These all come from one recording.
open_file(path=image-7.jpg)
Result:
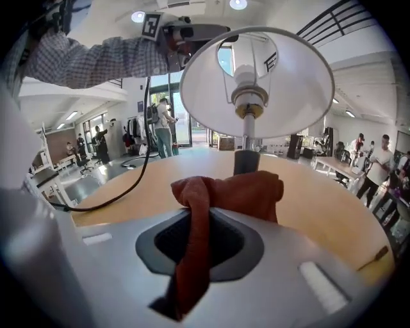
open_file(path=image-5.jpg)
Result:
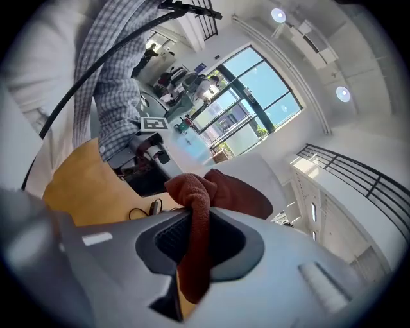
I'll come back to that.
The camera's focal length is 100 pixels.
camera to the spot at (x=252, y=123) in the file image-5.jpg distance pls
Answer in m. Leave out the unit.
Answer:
3.29
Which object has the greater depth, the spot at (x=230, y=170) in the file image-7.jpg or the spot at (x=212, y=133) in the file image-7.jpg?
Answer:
spot at (x=212, y=133) in the file image-7.jpg
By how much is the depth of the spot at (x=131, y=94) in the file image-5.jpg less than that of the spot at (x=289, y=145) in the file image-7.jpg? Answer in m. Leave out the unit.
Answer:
2.97
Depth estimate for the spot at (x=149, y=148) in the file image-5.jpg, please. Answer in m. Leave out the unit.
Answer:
0.17
